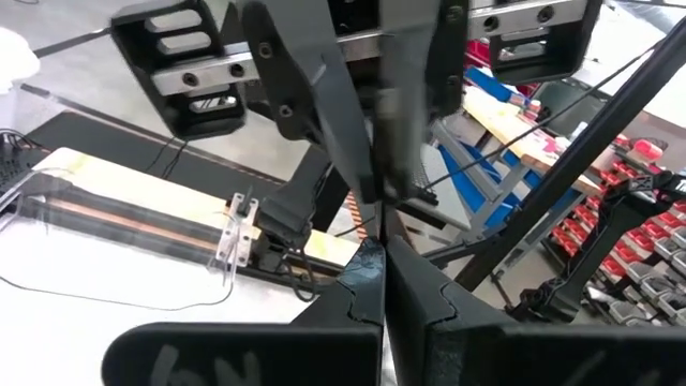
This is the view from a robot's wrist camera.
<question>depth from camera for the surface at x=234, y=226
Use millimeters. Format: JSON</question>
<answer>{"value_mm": 619}</answer>
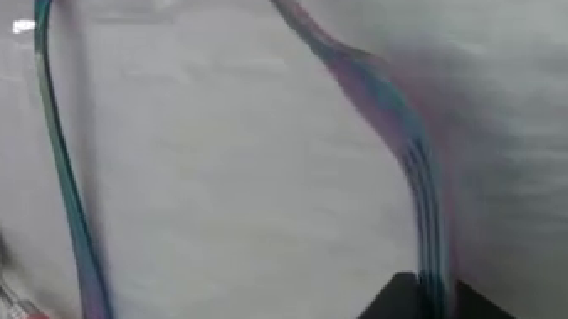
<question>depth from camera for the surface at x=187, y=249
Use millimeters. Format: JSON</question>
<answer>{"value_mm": 164}</answer>
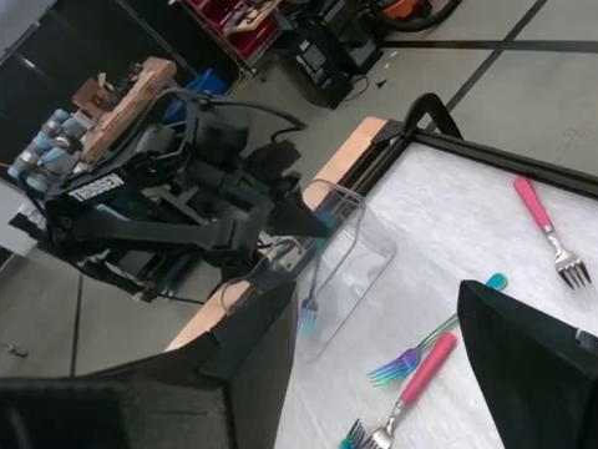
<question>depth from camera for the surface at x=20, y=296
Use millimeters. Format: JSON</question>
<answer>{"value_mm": 5079}</answer>
